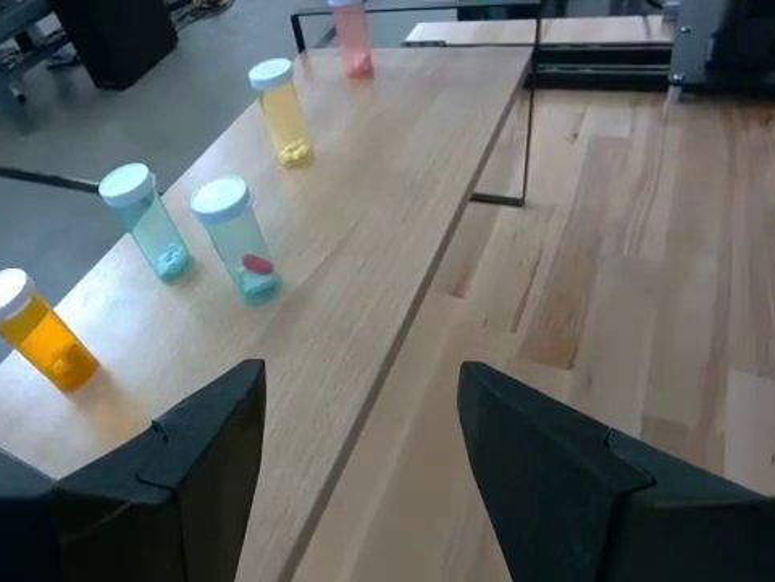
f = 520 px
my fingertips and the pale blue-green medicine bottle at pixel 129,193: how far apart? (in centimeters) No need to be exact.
From the end effector fingertips to the pale blue-green medicine bottle at pixel 129,193 it is 19 cm.
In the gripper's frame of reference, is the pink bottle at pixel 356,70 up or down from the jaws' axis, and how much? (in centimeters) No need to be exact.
The gripper's vertical error to the pink bottle at pixel 356,70, expressed in its own frame, is 8 cm up.
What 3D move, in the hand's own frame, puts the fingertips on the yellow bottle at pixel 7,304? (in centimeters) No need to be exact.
Measured from the fingertips in gripper coordinates, the yellow bottle at pixel 7,304 lies 14 cm to the left, 2 cm down and 10 cm forward.
